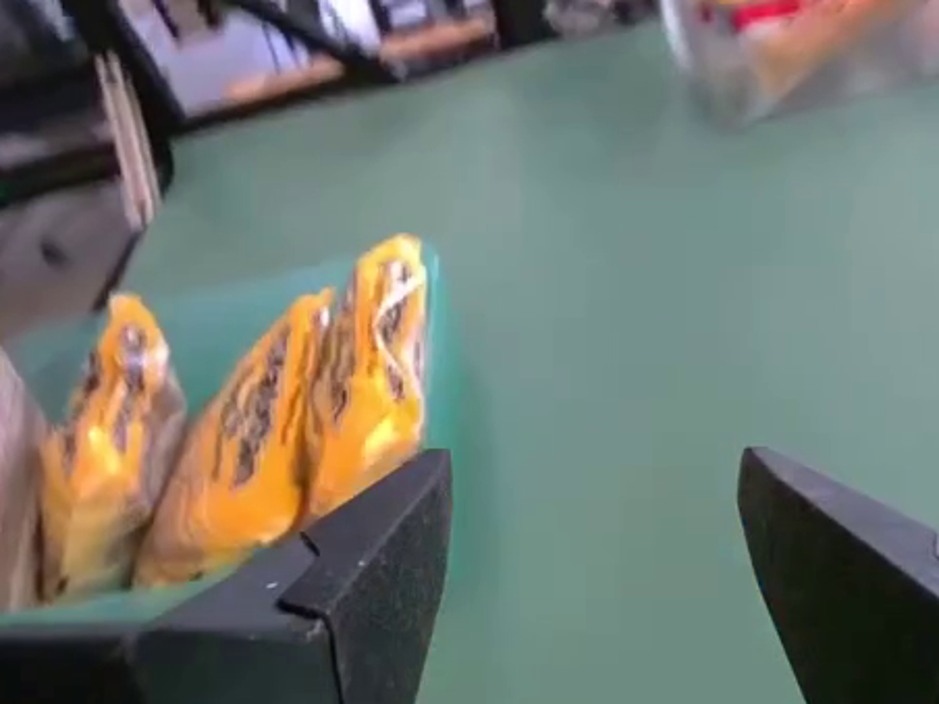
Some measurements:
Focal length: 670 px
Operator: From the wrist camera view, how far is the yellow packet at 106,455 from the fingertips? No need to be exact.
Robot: ~0.25m
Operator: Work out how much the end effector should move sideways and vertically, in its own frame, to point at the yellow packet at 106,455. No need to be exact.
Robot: left by 0.19m and down by 0.07m
